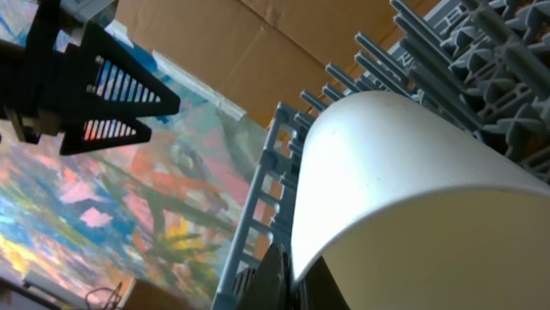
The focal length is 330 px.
Less than 110 cm between the lens and the point at <199, 114>? Answer: Yes.
Which one is more distant from the lens: the point at <42, 201> or the point at <262, 107>? Answer: point at <42, 201>
For the point at <256, 174> and the point at <515, 65>, which is farther from the camera? Answer: point at <256, 174>
What's the z-distance of the point at <152, 232> from the camera, in centimetres? No need to be exact. Number only. Answer: 121
Based on this photo, what's the distance between the point at <152, 232> and the point at <225, 26>, in centimetres? No need to be exact. Number only. Answer: 85
depth from camera for the point at <225, 26>
Report lengths in centimetres. No need to be exact. Number only. Answer: 63
Find the real distance, not the image one, between the point at <42, 201> and the point at <256, 174>. Report lengths in centimetres. No need to be exact. Number only. Answer: 116
Judging from the image, how far is the point at <199, 114> from the point at <262, 107>, in centimetres? No need to be exact. Number only. Answer: 16
